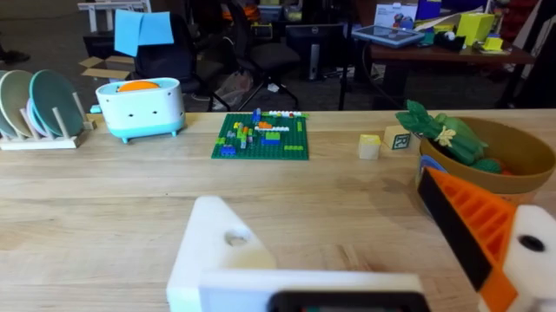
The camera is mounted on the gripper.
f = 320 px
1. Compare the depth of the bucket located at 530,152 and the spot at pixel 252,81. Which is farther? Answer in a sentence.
It would be the spot at pixel 252,81.
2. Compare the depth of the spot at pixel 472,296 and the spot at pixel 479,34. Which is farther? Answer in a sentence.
It would be the spot at pixel 479,34.
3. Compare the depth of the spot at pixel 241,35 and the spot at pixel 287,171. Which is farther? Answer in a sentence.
It would be the spot at pixel 241,35.
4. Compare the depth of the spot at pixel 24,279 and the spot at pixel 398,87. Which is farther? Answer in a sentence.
It would be the spot at pixel 398,87.
